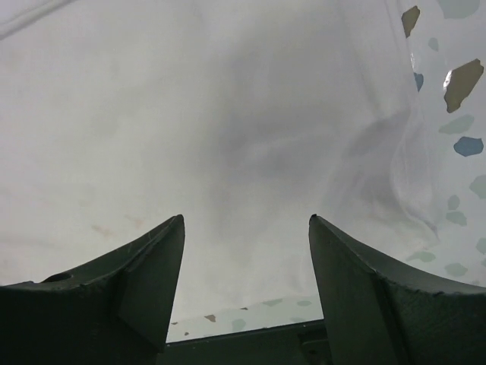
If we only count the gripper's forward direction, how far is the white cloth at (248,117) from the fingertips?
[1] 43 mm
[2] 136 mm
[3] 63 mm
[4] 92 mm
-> 3
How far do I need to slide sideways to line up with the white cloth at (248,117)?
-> Right 1 mm.
